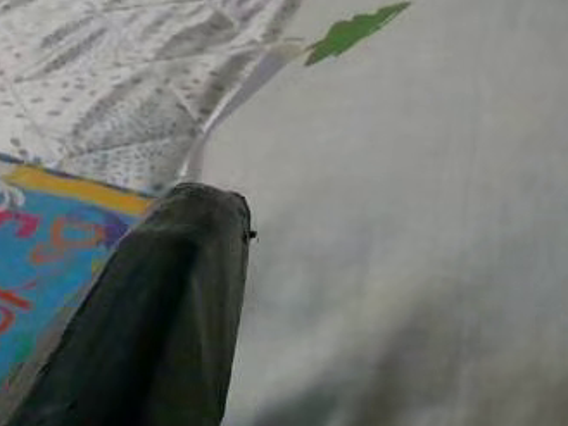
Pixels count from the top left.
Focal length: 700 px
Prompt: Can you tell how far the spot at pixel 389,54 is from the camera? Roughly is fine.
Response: Maybe 10 inches.

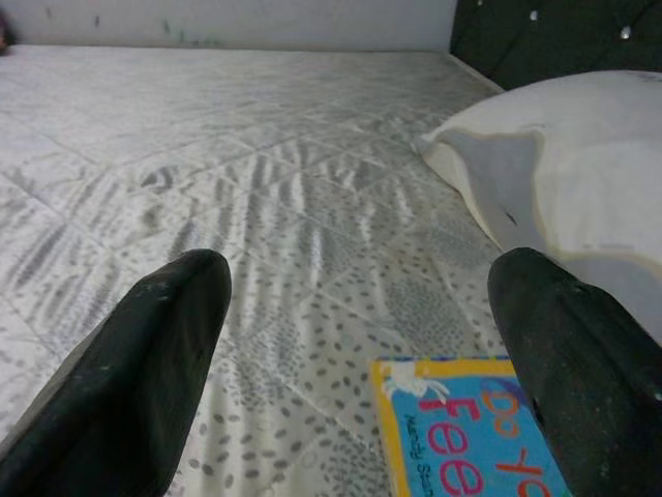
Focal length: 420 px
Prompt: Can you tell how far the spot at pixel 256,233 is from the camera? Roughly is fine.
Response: Maybe 19 inches.

